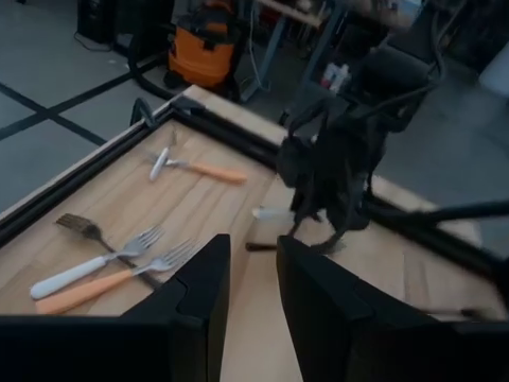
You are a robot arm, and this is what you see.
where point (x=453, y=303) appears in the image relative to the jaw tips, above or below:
below
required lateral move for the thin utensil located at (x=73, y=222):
left
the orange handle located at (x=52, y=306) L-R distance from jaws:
left 0.20 metres
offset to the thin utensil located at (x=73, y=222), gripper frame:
left 0.22 metres, down 0.13 metres, forward 0.32 metres
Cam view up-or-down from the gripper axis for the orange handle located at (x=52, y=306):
down
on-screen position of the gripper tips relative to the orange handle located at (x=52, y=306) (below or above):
above
